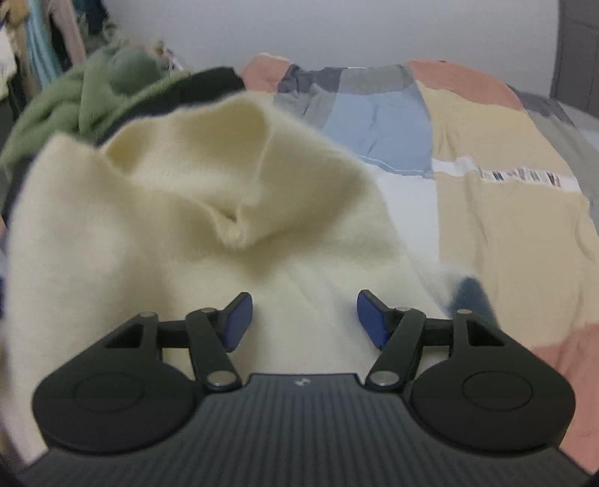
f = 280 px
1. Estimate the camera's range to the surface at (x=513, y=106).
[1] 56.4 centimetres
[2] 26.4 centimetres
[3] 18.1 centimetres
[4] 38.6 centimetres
4
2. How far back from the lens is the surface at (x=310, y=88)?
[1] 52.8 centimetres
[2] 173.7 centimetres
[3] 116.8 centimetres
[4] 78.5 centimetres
1
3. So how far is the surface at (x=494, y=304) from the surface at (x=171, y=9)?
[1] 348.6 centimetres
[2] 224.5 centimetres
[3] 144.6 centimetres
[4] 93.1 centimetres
2
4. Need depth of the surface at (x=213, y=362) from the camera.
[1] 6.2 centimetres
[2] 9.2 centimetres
1
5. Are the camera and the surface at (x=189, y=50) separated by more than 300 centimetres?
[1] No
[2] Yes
1
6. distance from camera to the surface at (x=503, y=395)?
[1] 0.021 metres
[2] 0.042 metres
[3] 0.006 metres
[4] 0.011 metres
2
